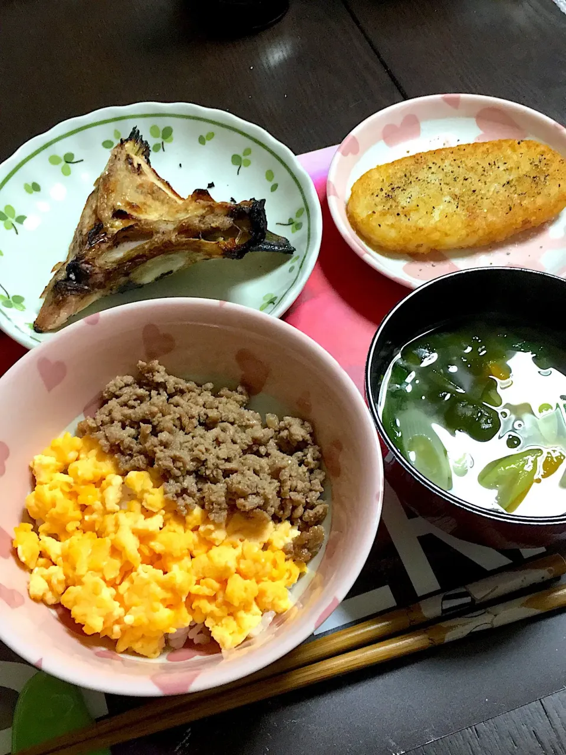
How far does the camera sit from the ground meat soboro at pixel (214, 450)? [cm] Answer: ~31.6cm.
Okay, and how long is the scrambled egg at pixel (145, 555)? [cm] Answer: ~9.9cm.
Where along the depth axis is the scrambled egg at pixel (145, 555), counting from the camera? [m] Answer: ~0.303m.
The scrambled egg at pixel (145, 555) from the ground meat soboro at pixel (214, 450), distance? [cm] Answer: ~4.5cm.
